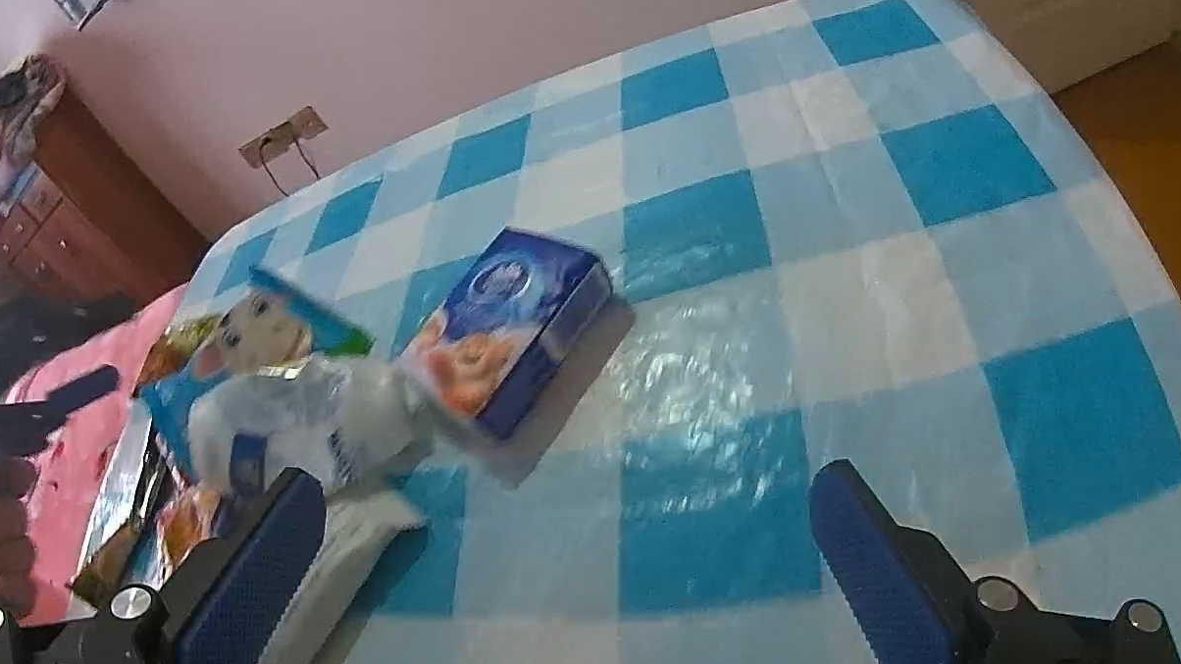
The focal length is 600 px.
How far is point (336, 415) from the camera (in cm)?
21.8
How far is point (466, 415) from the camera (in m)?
0.195
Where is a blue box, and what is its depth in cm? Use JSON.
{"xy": [505, 329], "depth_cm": 20.9}
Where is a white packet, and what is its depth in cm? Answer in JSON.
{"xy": [363, 523], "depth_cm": 19.6}
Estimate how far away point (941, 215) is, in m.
0.183
